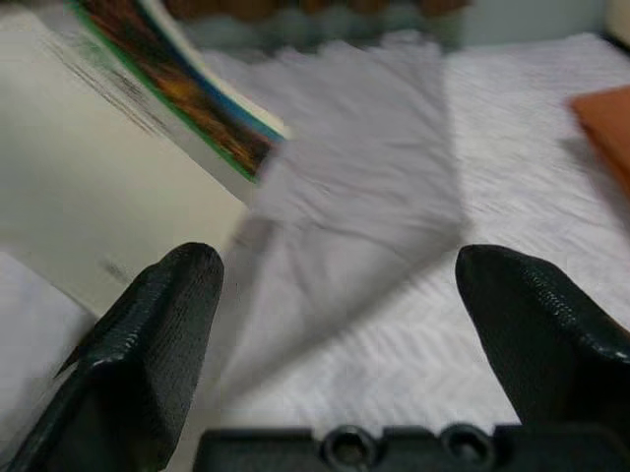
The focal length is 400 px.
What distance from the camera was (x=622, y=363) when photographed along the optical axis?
5.6 cm

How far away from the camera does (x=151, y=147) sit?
24.2cm

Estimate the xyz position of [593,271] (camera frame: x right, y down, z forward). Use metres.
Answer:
(0.295, 0.042, 0.418)

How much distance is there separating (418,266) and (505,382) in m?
0.347

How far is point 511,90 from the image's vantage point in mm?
789

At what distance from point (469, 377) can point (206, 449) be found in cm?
35.5

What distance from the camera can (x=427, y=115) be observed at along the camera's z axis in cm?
70.4

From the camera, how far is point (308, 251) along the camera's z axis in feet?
1.380

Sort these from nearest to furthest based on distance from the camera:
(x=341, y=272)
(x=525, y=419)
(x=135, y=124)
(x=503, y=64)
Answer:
(x=525, y=419)
(x=135, y=124)
(x=341, y=272)
(x=503, y=64)

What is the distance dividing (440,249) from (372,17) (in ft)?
2.326

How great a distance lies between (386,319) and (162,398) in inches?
14.07

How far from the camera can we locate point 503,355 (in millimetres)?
81

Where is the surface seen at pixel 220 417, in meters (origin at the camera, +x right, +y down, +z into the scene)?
(-0.081, 0.162, 0.346)

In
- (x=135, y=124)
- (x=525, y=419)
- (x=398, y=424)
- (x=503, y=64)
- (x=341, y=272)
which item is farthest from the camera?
(x=503, y=64)

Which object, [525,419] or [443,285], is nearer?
[525,419]

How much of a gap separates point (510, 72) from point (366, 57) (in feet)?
1.037

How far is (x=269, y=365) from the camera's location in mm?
353

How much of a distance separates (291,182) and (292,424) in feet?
1.108

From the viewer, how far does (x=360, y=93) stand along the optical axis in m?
0.805

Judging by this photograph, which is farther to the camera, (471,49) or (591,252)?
(471,49)

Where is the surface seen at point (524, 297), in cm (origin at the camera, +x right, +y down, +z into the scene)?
(3.9, 1.2, 7.3)

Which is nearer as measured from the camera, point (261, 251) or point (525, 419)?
point (525, 419)

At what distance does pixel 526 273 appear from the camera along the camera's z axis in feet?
0.252
